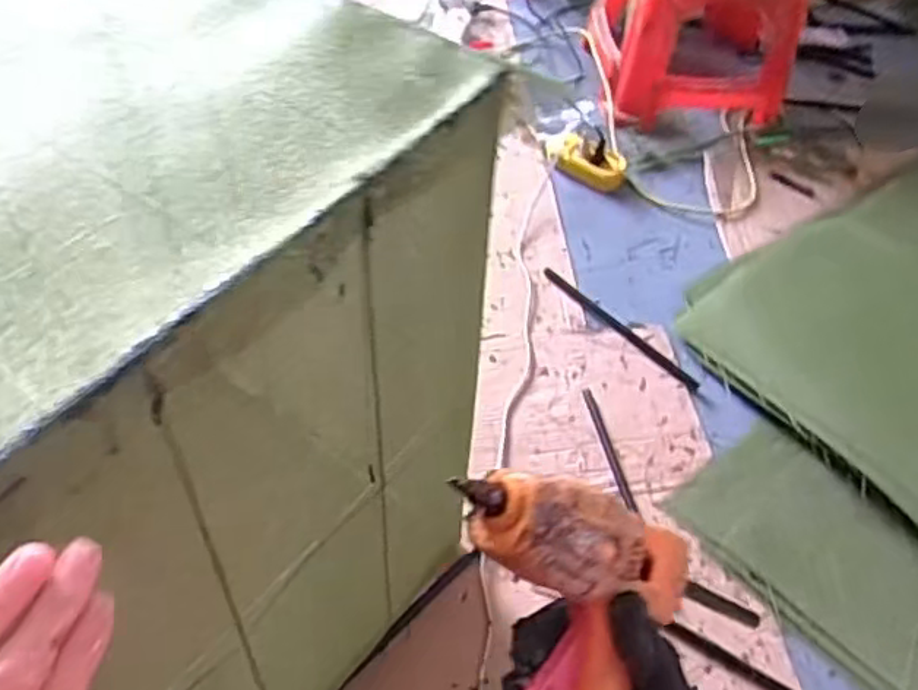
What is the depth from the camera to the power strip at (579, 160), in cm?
133.0
